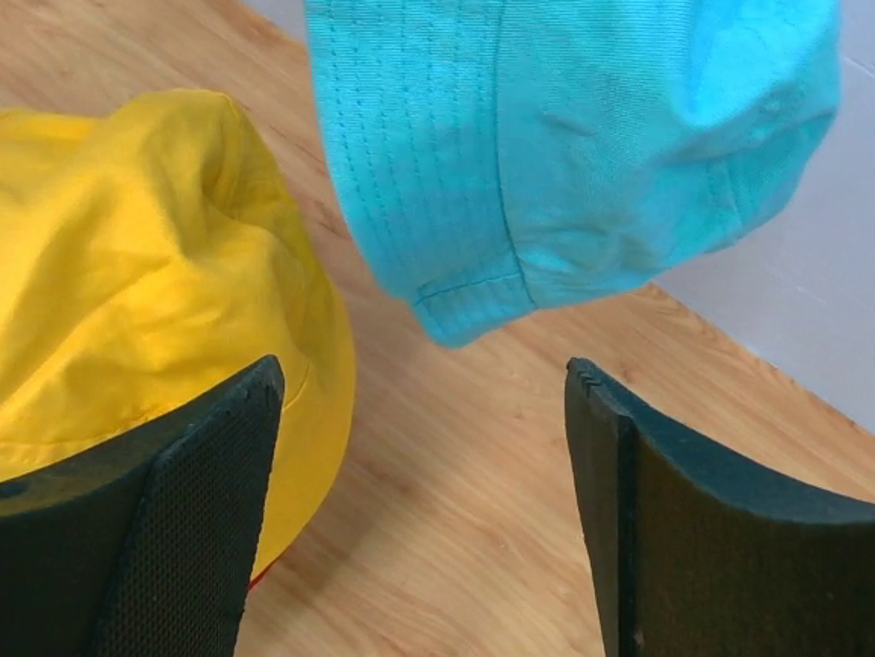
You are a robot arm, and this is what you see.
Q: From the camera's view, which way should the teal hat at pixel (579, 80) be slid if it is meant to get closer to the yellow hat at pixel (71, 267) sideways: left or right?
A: Left
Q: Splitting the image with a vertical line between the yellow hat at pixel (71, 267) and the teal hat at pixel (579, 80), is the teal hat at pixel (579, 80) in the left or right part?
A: Right
